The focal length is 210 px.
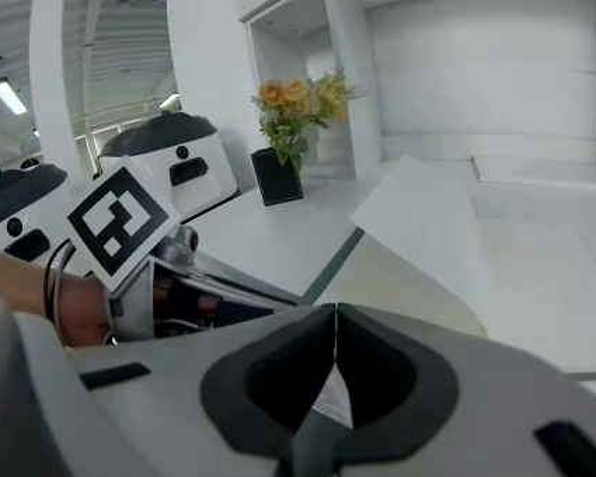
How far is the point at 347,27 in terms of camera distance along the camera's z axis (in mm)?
346

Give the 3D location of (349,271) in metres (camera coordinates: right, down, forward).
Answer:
(0.057, 0.038, 0.233)

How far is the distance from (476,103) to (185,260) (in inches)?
28.47

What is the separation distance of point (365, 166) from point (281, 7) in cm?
49.4

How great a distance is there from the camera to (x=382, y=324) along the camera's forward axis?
8.0 centimetres

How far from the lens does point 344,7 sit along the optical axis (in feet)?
1.053

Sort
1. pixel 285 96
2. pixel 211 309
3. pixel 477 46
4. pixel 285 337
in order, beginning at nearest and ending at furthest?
pixel 285 337 < pixel 211 309 < pixel 285 96 < pixel 477 46

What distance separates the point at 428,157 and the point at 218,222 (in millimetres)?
614

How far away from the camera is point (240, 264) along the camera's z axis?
309 millimetres

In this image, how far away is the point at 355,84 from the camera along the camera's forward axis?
1.368ft

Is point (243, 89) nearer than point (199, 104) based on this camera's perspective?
Yes

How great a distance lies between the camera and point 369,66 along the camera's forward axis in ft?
1.511

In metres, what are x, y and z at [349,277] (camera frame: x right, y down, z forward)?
(0.055, 0.043, 0.226)

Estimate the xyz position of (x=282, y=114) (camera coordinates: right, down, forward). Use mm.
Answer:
(-31, -200, 311)

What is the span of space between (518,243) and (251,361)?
305mm

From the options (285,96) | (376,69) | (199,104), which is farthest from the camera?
(199,104)

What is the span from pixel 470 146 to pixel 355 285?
0.573 meters

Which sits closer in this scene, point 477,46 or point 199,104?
point 477,46

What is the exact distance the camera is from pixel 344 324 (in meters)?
0.099

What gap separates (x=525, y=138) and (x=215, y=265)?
796 millimetres

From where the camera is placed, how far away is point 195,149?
2.660 feet

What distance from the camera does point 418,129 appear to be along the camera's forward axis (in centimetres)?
52.7

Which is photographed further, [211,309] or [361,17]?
[361,17]
